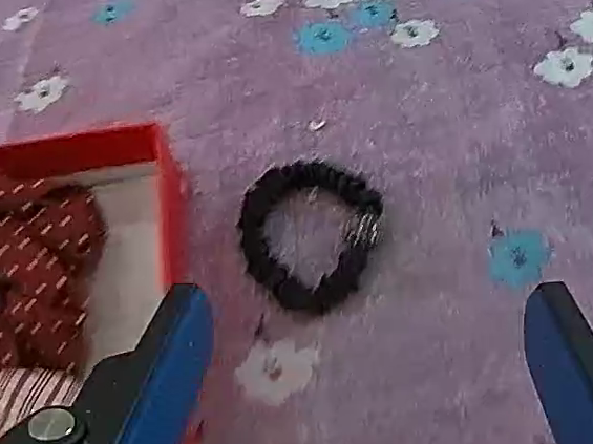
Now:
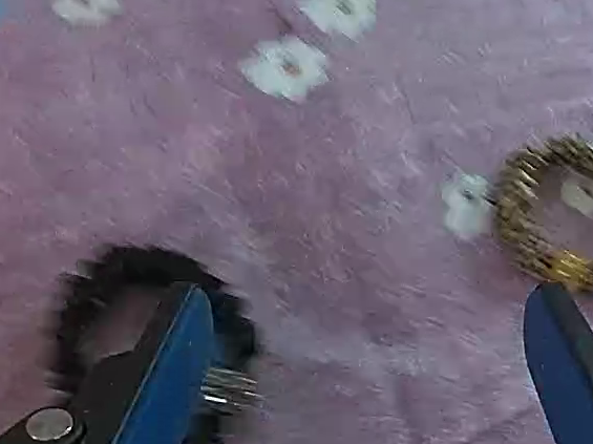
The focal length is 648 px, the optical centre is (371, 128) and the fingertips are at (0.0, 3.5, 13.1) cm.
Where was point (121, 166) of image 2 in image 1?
[454, 131]
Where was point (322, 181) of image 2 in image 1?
out of view
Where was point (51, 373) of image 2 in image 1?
[409, 261]
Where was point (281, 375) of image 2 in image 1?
[571, 264]
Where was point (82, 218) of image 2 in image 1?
[429, 164]
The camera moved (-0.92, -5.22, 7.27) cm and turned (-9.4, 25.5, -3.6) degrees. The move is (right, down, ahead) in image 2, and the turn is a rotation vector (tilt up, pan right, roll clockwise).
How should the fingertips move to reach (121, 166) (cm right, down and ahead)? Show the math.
Match in image 1: (454, 131)
Lens distortion: large, but it mostly cancels out here
Without the rotation = (454, 131) rotated by (9.4, -25.5, 3.6) degrees = (160, 16)
Disparity in y = 16 - 166 = -150 px
Pixels from centre = 16 - 128 = -112 px
Depth = (focal length × move down - pixels from centre × move ahead) / disparity = (648 × (-5.22) - (-112) × 7.27) / (-150) = (-3382.56 - (-814.24)) / (-150) = -2568.32 / (-150) = 17.1 cm
Right of the camera ≈ -7.0 cm
Down from the camera ≈ 1.1 cm
Offset = (right, down, depth) - fingertips = (-7.0, 1.1, 17.1) - (0.0, 3.5, 13.1) = (-7.0, -2.4, 4.0) cm
Is that point where the fingertips would close? no
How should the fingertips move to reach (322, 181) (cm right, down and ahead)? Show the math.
Match in image 1: out of view, so can't triangulate
Estimated depth ≈ 18.6 cm
Right of the camera = (x - centre x) × depth / focal length = (322 - 371) × 18.6 / 648 = -1.4 cm
Down from the camera = (y - centre y) × depth / focal length = (181 - 128) × 18.6 / 648 = 1.5 cm
Offset = (right, down, depth) - fingertips = (-1.4, 1.5, 18.6) - (0.0, 3.5, 13.1) = (-1.4, -2.0, 5.5) cm
Is that point where the fingertips would close? no
